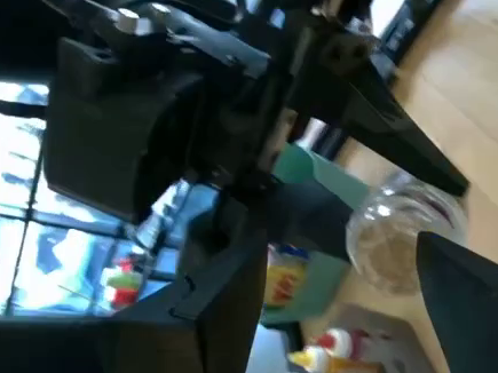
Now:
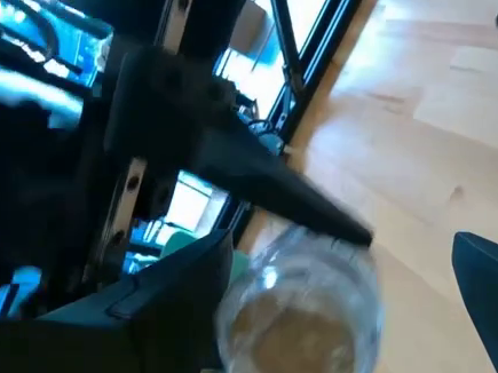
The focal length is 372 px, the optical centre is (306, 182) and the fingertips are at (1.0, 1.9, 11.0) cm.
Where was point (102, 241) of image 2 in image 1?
[264, 156]
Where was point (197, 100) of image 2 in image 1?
[347, 62]
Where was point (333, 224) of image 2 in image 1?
[441, 176]
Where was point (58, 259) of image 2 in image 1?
[239, 166]
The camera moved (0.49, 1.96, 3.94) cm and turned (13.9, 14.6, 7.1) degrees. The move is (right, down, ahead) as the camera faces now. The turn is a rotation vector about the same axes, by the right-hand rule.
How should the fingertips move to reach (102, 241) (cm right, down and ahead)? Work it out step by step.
Same point in image 1: (264, 156)
Lens distortion: small
Without the rotation = (264, 156) rotated by (-13.9, -14.6, -7.1) degrees = (164, 261)
Shift in x = 164 − 102 = 62 px
Pixels from centre = 164 − 306 = -142 px
Depth = (focal length × move right − pixels from centre × move ahead) ÷ shift = (372 × 0.49 − (-142) × 3.94) ÷ 62 = (182.28 − (-559.48)) ÷ 62 = 741.76 ÷ 62 = 12.0 cm
Right of the camera = (x − centre x) × depth ÷ focal length = (102 − 306) × 12.0 ÷ 372 = -6.6 cm
Down from the camera = (y − centre y) × depth ÷ focal length = (241 − 182) × 12.0 ÷ 372 = 1.9 cm
From the fingertips = (right, down, depth) − fingertips = (-6.6, 1.9, 12.0) − (1.0, 1.9, 11.0) = (-7.6, 0.0, 1.0) cm
Between the fingers? no
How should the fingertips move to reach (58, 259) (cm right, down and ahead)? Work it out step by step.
Same point in image 1: (239, 166)
Lens distortion: small
Without the rotation = (239, 166) rotated by (-13.9, -14.6, -7.1) degrees = (135, 276)
Shift in x = 135 − 58 = 77 px
Pixels from centre = 135 − 306 = -171 px
Depth = (focal length × move right − pixels from centre × move ahead) ÷ shift = (372 × 0.49 − (-171) × 3.94) ÷ 77 = (182.28 − (-673.74)) ÷ 77 = 856.02 ÷ 77 = 11.1 cm
Right of the camera = (x − centre x) × depth ÷ focal length = (58 − 306) × 11.1 ÷ 372 = -7.4 cm
Down from the camera = (y − centre y) × depth ÷ focal length = (259 − 182) × 11.1 ÷ 372 = 2.3 cm
From the fingertips = (right, down, depth) − fingertips = (-7.4, 2.3, 11.1) − (1.0, 1.9, 11.0) = (-8.4, 0.4, 0.1) cm
Between the fingers? no
